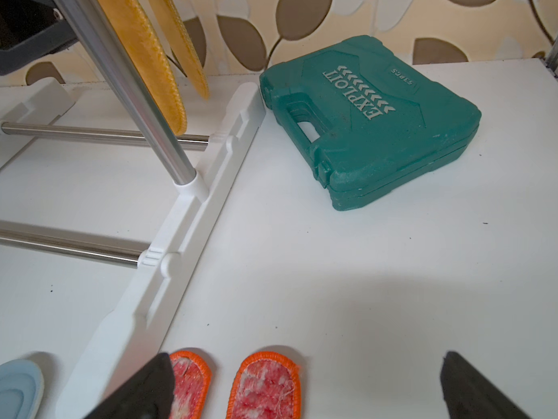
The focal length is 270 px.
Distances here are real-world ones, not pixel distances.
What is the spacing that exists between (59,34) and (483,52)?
546 mm

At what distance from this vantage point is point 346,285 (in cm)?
25.2

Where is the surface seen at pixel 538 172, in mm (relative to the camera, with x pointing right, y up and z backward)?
(299, 40, -285)

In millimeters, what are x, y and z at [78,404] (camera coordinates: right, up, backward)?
(-137, -125, -197)

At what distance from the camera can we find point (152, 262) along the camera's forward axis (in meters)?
0.255

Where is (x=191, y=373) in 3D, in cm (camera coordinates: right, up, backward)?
(-7.1, -12.7, -22.8)

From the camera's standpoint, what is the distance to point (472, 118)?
10.86 inches

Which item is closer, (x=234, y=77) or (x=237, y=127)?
(x=237, y=127)

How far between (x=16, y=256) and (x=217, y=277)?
0.827 ft

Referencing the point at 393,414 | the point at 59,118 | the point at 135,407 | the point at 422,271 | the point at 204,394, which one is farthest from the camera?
the point at 59,118

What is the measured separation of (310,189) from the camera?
0.328 meters

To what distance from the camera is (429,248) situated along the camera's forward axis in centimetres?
25.6

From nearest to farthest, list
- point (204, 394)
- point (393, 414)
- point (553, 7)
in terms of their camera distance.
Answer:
1. point (393, 414)
2. point (204, 394)
3. point (553, 7)

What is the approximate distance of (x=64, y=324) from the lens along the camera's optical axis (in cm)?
28.3

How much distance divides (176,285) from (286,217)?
12.9 centimetres

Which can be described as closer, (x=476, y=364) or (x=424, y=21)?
(x=476, y=364)

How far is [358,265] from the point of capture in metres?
0.260

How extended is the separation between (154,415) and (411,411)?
7.32 inches

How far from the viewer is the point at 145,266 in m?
0.254

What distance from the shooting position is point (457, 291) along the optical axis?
0.750ft

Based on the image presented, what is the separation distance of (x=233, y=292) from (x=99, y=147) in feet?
1.112

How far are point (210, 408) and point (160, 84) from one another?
0.817 ft
